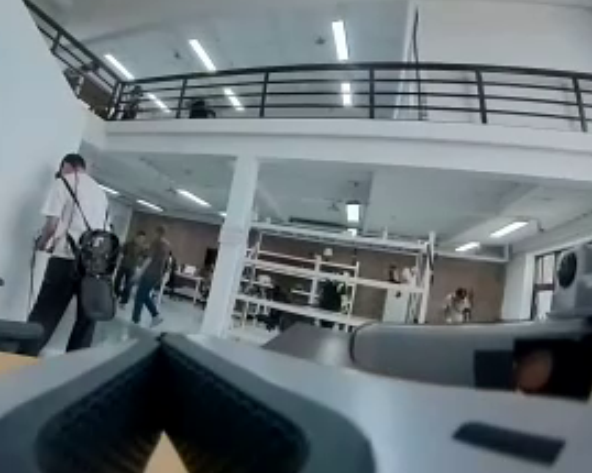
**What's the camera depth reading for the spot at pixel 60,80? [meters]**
The camera sees the spot at pixel 60,80 at a depth of 2.04 m.

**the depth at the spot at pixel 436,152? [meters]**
The photo places the spot at pixel 436,152 at a depth of 3.88 m.

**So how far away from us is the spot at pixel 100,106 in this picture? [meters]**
The spot at pixel 100,106 is at a depth of 4.70 m.

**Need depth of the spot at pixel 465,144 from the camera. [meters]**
Relative to the camera, the spot at pixel 465,144 sits at a depth of 3.85 m.

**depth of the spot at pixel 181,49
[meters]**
The distance between the lens and the spot at pixel 181,49 is 6.61 m.

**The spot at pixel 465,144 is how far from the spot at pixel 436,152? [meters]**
In the real scene, the spot at pixel 436,152 and the spot at pixel 465,144 are separated by 0.35 m, point to point.

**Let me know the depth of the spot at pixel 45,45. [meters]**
The distance between the camera and the spot at pixel 45,45 comes out to 1.78 m.

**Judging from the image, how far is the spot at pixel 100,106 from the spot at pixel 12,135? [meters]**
distance from the spot at pixel 100,106 to the spot at pixel 12,135 is roughly 3.61 m

